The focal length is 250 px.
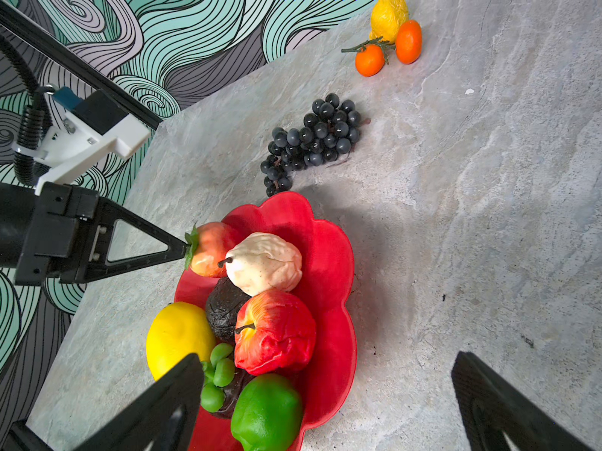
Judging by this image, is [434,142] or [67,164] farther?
[434,142]

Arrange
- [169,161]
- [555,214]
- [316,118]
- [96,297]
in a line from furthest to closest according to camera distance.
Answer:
[169,161], [96,297], [316,118], [555,214]

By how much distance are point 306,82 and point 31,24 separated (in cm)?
65.4

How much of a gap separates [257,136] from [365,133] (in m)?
0.222

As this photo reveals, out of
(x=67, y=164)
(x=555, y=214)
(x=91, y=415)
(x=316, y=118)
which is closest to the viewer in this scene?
(x=555, y=214)

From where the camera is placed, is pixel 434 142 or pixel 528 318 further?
pixel 434 142

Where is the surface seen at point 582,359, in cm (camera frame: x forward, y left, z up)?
(14.9, -18.4, -8.2)

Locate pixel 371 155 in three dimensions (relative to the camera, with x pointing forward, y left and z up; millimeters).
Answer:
(310, -90, 82)

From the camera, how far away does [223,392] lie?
233 millimetres

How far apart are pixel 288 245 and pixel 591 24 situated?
14.22 inches

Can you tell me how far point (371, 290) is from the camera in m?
0.247

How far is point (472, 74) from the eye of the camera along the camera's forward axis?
0.272 m

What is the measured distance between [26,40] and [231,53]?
456 millimetres

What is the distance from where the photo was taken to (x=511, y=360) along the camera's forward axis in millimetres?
170

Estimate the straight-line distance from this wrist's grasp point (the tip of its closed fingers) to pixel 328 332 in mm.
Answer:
156

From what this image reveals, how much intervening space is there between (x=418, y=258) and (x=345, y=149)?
0.150m

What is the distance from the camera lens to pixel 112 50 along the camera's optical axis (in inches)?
25.63

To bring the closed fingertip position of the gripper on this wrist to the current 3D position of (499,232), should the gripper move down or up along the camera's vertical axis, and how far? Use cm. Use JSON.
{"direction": "up", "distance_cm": 4.5}

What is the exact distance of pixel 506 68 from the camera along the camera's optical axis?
251 millimetres

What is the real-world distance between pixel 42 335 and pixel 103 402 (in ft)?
1.037

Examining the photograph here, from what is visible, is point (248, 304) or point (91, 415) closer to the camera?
point (248, 304)

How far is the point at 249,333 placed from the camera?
22.2 centimetres

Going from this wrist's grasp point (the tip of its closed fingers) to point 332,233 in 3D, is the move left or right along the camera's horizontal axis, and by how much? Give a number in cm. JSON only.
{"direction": "right", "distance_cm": 2.2}

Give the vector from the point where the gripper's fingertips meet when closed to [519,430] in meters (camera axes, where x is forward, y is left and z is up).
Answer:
(-0.034, -0.047, 0.000)

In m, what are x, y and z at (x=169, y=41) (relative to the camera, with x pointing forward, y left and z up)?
(0.606, 0.298, 0.394)

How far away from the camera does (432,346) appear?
0.659 ft

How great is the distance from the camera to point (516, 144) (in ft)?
0.720
